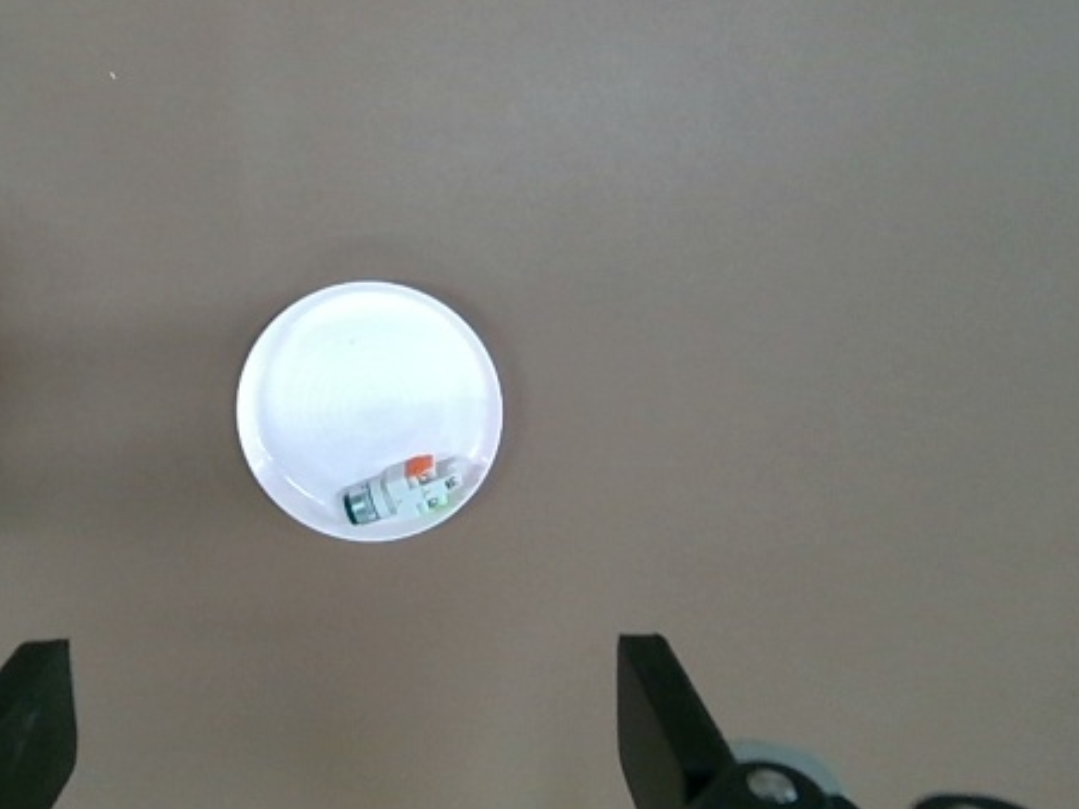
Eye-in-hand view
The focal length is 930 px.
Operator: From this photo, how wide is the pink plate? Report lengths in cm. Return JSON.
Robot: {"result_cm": 18.6}
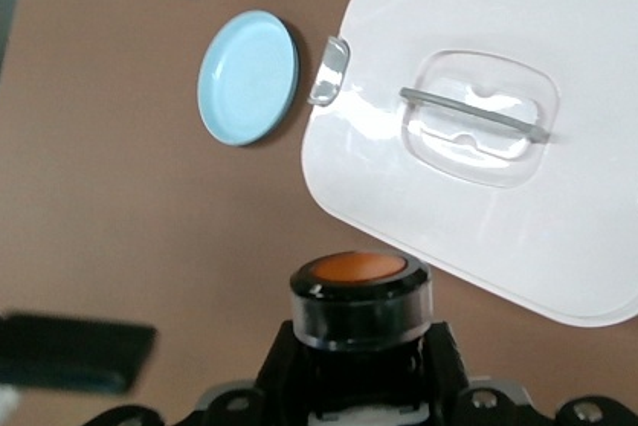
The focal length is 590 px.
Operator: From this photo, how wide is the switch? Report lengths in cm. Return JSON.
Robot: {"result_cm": 3.3}
